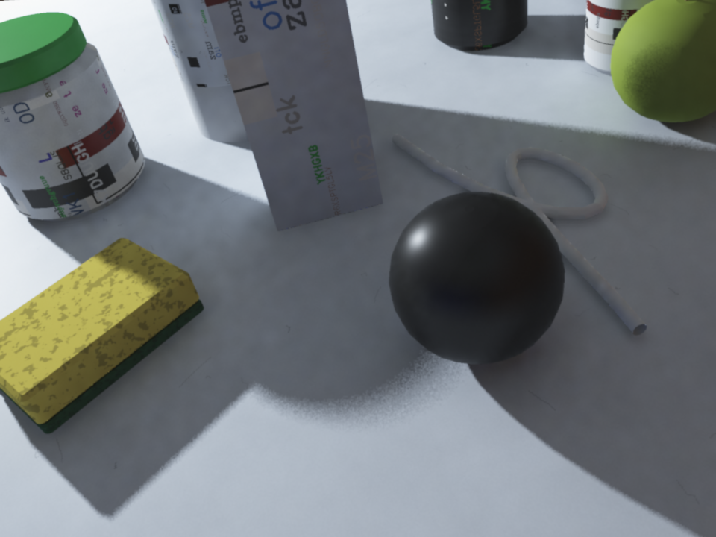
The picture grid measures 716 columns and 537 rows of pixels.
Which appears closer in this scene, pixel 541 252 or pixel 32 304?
pixel 541 252

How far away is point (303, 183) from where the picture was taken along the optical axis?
349mm

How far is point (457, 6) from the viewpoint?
0.466 metres

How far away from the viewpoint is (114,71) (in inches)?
22.71

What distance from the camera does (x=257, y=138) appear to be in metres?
0.328

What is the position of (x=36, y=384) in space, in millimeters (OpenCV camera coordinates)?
(-130, 47, 274)

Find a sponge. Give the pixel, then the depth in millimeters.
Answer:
(91,330), 292 millimeters

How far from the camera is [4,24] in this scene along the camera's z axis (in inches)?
15.58

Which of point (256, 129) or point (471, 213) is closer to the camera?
point (471, 213)

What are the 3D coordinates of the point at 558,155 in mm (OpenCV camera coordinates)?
(107, -60, 363)

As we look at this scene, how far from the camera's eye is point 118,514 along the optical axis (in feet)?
0.821

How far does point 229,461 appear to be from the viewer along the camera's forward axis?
0.852ft

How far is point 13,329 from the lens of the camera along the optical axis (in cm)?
30.2

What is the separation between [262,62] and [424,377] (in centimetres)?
15.7

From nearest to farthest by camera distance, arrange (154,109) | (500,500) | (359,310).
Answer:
1. (500,500)
2. (359,310)
3. (154,109)

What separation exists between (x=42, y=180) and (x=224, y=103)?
0.386 ft

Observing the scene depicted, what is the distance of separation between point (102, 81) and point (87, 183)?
5.9 cm

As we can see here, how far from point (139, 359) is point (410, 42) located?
1.085 feet
